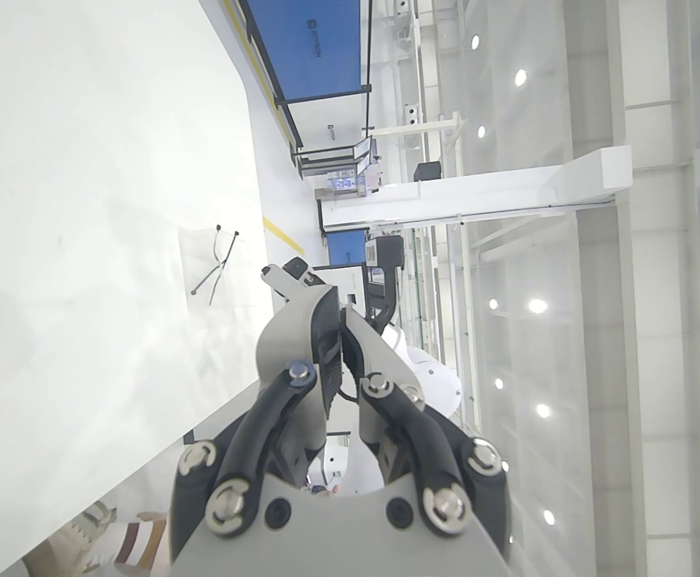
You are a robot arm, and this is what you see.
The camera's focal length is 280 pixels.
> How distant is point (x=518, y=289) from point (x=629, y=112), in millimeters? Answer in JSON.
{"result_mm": 1973}
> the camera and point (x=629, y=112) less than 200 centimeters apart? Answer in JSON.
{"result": false}
